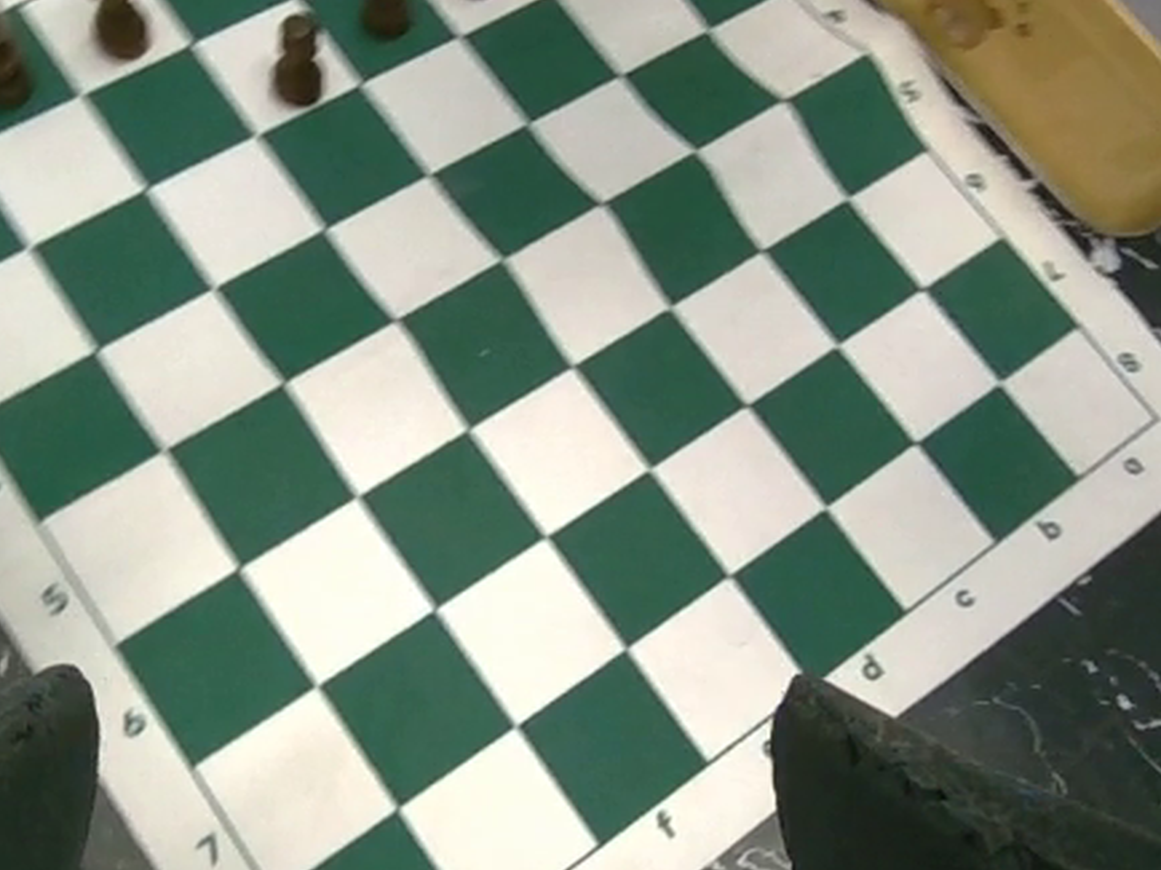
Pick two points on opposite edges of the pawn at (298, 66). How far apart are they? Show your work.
Real span ≈ 2.6 cm
Edge pixels: (298, 14), (298, 105)
Span in pixels = 105 − 14 = 91 px
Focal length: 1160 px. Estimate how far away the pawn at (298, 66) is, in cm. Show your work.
Distance from the camera = focal length × real span ÷ span in pixels = 1160 × 2.6 ÷ 91 = 33.1 cm
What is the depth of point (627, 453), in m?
0.326
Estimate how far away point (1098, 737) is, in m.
0.321
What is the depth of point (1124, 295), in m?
0.366
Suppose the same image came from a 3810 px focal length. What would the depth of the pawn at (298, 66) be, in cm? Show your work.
Distance from the camera = focal length × real span ÷ span in pixels = 3810 × 2.6 ÷ 91 = 108.9 cm
